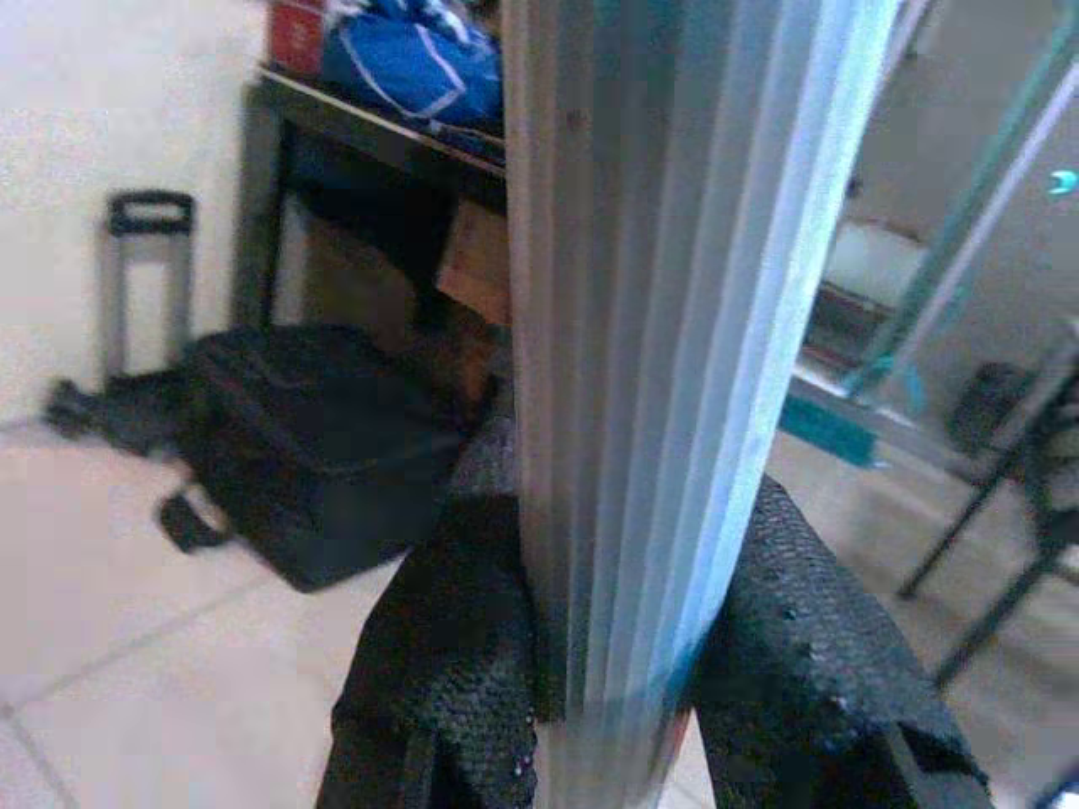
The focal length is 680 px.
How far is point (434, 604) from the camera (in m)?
0.064
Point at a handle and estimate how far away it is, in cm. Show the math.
Pixel: (128, 209)
Endpoints: (107, 214), (195, 210)
Size in the image = √((195 - 107)² + (214 - 210)²) = 88 px
Actual size ≈ 13.5 cm
Distance from the camera = focal length · actual size / size in the image = 680 · 13.5 / 88 = 104.3 cm
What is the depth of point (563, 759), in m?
0.083
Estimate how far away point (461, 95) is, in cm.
107.8
